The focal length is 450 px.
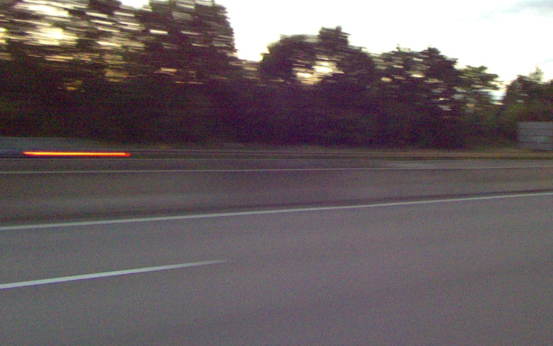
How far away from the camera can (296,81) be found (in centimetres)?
4238

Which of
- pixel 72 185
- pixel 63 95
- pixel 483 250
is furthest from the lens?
pixel 63 95

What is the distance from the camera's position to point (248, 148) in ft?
116

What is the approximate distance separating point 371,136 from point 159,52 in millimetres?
22494

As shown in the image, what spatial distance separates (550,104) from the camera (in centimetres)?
5817

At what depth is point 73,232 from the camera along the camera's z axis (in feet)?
24.6

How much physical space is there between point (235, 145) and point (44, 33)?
55.7 feet

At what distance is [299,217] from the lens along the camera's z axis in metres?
9.16

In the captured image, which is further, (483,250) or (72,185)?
(72,185)

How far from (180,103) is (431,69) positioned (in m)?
26.8

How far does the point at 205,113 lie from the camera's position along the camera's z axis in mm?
37276

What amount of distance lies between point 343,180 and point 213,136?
27858 mm

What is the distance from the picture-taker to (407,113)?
150 ft

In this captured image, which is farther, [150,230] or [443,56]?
[443,56]

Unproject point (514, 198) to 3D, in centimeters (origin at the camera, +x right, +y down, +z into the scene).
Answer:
(708, 73, 1303)

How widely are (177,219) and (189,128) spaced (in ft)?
93.1

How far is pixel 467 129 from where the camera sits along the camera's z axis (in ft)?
163

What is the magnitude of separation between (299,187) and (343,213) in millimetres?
1694

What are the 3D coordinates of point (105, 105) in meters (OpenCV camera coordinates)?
(-12.79, -4.96, 35.27)

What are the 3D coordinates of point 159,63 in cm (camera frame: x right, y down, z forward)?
(-869, -789, 3433)

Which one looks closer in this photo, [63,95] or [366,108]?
[63,95]

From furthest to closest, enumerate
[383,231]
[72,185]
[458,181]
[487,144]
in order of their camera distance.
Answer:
[487,144] → [458,181] → [72,185] → [383,231]

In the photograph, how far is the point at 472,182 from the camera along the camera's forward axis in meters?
14.0
